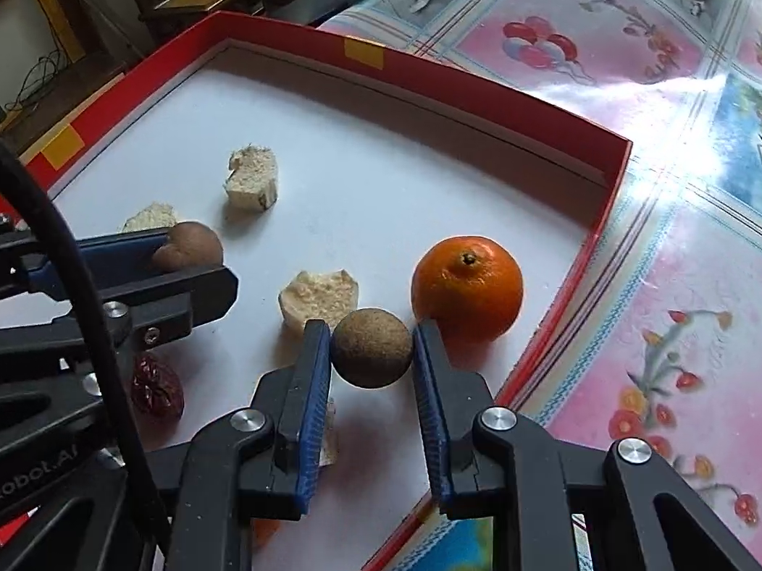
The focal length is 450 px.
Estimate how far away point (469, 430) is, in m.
0.08
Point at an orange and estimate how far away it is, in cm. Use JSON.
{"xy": [467, 286], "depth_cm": 12.0}
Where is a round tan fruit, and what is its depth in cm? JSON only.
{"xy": [371, 348], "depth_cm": 11.2}
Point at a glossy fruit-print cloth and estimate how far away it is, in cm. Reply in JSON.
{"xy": [744, 216], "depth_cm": 14.9}
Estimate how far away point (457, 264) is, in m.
0.12
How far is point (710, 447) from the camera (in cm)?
10.1
